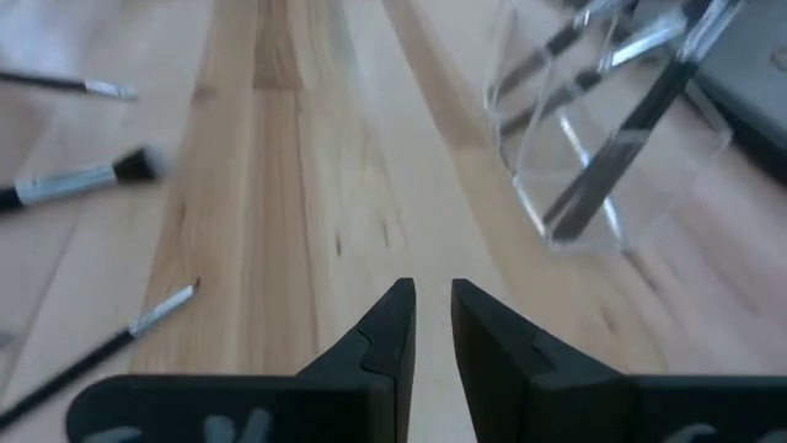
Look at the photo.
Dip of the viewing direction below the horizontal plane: 49 deg
